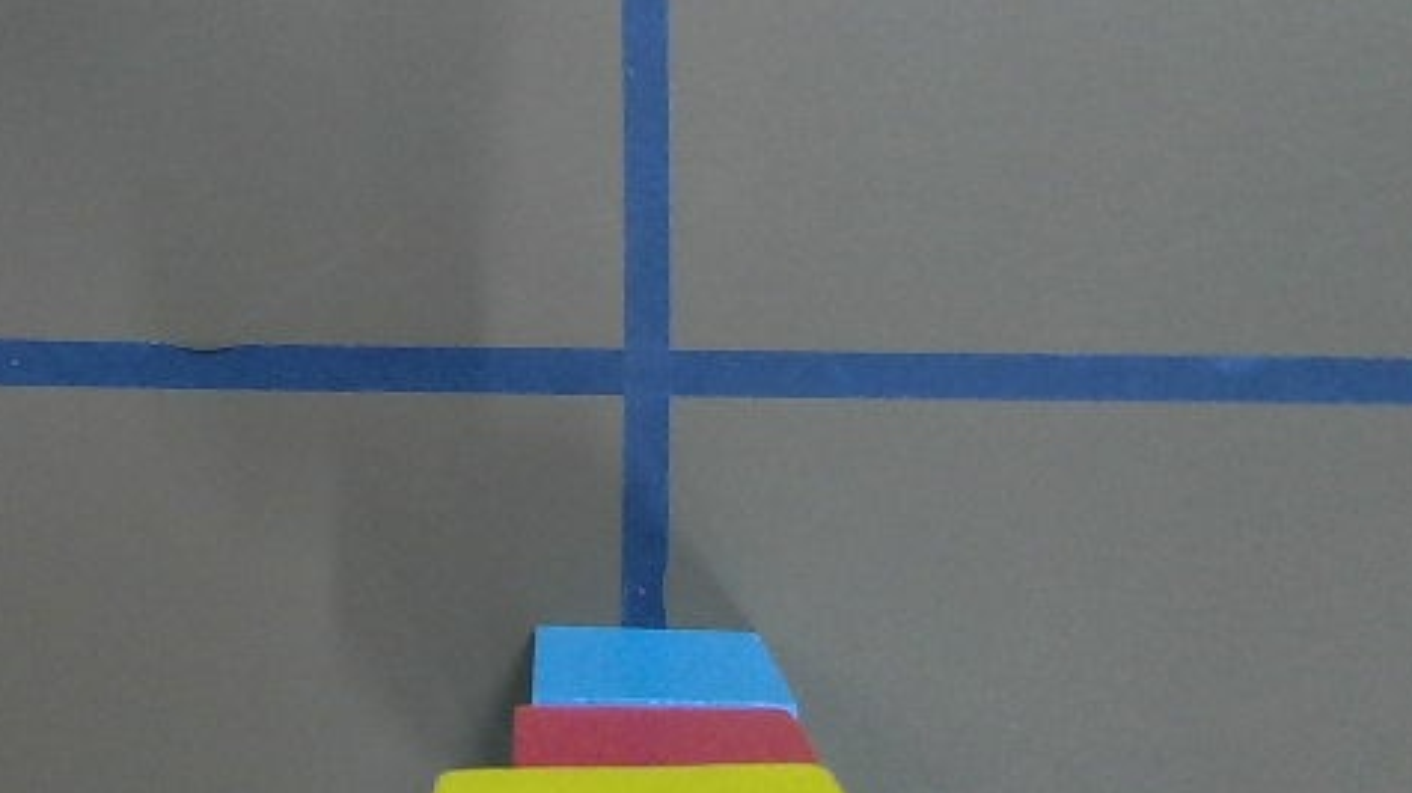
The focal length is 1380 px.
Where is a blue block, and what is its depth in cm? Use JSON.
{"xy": [587, 663], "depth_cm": 27.0}
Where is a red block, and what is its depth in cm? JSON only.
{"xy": [581, 738], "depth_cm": 23.2}
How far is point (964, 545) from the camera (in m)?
0.294
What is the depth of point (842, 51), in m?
0.298
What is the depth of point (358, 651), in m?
0.296
